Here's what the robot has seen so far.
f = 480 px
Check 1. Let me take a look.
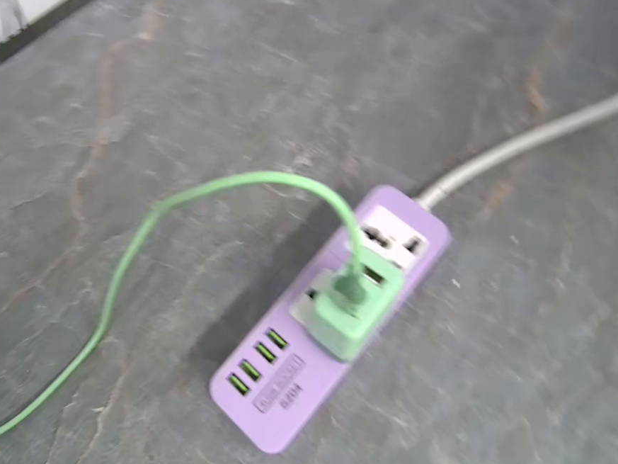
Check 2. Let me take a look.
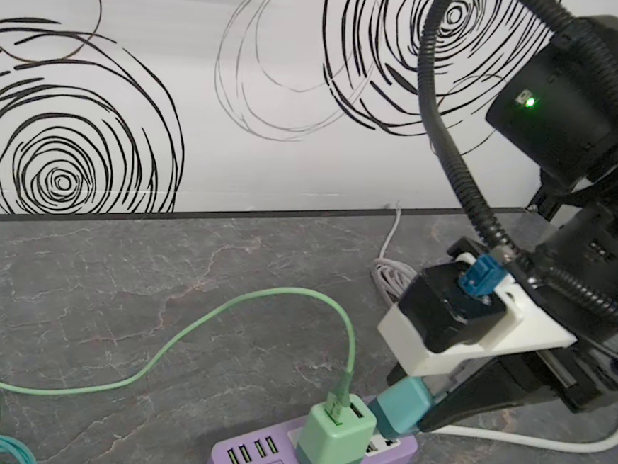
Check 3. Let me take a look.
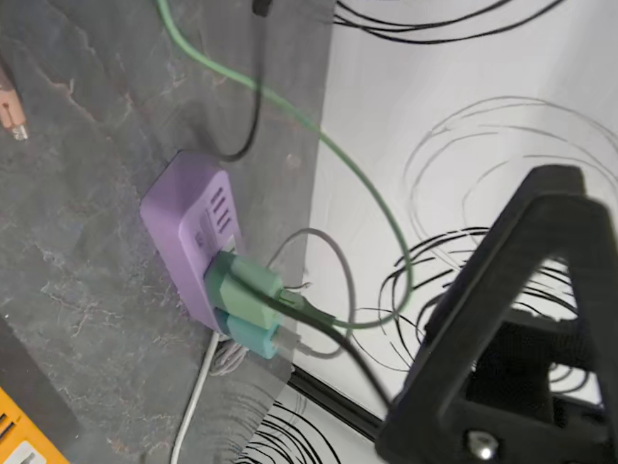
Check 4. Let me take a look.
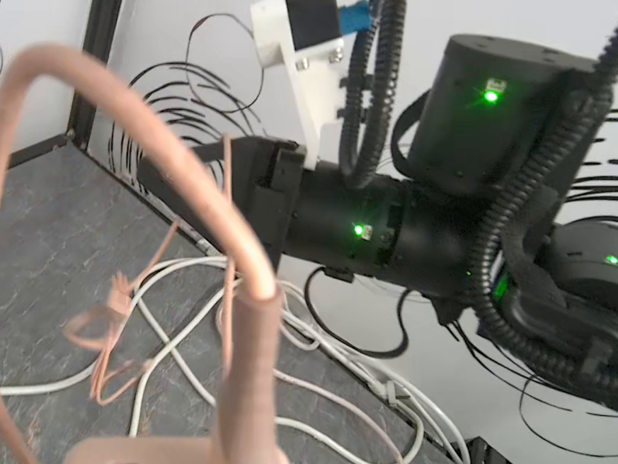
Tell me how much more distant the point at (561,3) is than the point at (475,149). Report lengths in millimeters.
246

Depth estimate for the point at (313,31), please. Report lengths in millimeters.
266

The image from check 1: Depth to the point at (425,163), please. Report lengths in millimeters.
354

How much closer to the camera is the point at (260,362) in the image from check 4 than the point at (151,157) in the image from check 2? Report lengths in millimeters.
498

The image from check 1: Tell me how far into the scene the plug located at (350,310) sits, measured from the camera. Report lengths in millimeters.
222

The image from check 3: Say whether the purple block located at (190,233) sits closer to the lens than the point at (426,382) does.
no

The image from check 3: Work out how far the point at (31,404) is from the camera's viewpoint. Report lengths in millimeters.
241

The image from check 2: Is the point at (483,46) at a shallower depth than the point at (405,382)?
no

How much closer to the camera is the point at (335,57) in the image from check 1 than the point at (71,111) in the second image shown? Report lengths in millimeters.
111

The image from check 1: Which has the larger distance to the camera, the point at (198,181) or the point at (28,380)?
point at (198,181)

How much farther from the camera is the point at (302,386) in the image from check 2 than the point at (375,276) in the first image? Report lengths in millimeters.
193

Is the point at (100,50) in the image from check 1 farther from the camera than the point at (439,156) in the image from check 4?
yes

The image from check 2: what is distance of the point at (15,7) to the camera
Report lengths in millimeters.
414

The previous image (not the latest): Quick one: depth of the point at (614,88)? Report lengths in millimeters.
433

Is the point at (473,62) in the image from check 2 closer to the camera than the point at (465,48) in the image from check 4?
no

